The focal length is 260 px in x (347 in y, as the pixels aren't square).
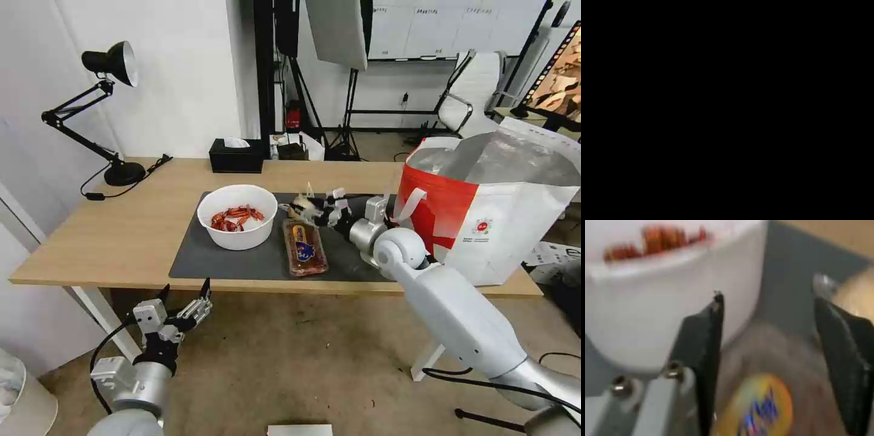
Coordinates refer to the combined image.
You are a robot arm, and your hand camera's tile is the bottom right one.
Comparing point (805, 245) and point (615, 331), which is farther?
point (805, 245)

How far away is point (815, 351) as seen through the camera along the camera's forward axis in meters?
0.234

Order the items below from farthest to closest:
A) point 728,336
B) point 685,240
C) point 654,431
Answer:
point 685,240 → point 728,336 → point 654,431

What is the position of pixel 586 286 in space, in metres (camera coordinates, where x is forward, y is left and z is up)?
(0.187, 0.098, 0.022)

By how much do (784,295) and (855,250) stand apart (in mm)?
127

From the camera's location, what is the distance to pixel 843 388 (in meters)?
0.097

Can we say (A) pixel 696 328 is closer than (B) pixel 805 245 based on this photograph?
Yes

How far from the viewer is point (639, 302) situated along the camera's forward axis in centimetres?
18.9

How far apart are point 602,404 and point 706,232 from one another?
0.305m

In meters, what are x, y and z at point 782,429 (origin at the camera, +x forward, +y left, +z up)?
(0.160, -0.032, -0.047)

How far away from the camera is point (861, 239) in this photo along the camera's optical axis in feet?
1.175

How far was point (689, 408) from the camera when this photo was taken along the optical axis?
0.080 metres

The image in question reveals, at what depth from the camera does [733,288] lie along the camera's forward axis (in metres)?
0.224

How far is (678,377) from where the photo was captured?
0.263 ft

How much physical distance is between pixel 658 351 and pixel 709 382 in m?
0.145

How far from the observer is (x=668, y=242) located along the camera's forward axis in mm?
346

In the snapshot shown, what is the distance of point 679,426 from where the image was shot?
0.076 m

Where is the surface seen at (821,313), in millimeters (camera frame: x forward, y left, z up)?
(122, -44, 5)

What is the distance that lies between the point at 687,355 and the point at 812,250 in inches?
12.01

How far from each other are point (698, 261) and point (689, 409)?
0.386 ft

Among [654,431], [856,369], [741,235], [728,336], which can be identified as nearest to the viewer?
[654,431]

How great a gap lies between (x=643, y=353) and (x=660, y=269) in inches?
3.13

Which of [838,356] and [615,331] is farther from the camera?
[615,331]
